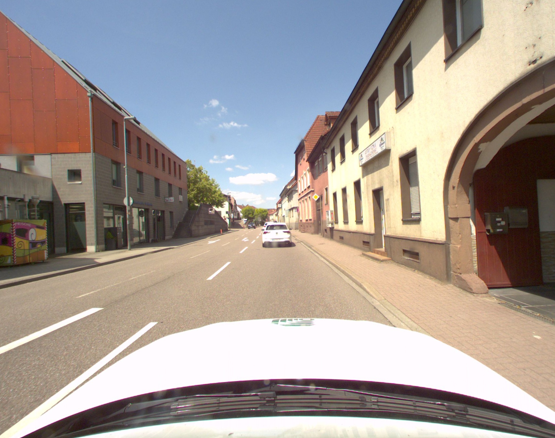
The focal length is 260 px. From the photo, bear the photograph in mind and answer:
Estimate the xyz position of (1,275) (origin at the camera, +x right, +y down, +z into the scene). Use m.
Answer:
(-9.45, 1.91, 9.57)

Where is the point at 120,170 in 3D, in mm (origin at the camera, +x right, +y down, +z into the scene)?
(-11152, -3434, 19445)

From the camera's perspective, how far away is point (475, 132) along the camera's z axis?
4.38 meters

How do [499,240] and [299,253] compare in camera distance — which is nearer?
[499,240]

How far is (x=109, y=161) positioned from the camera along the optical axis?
18.1 m

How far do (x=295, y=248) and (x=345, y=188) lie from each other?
429 cm

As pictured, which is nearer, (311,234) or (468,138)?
(468,138)

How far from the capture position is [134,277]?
8.21 metres

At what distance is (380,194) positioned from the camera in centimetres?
921

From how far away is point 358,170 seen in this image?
10.6 meters

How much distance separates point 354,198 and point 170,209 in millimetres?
22787

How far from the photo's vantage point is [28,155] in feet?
53.8

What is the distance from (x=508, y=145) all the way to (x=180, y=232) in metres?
29.3

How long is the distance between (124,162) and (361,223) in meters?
14.7

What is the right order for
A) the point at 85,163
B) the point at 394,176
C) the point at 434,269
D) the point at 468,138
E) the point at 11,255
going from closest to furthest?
1. the point at 468,138
2. the point at 434,269
3. the point at 394,176
4. the point at 11,255
5. the point at 85,163

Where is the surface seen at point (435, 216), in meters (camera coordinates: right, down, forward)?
(3.42, -0.06, 5.53)

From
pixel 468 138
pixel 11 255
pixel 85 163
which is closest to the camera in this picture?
pixel 468 138

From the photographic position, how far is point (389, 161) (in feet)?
25.2

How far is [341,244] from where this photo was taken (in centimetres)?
1374

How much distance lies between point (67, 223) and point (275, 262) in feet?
47.5

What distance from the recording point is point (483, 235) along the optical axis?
4.95 meters

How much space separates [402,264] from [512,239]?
257 centimetres

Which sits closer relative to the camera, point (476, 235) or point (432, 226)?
point (476, 235)
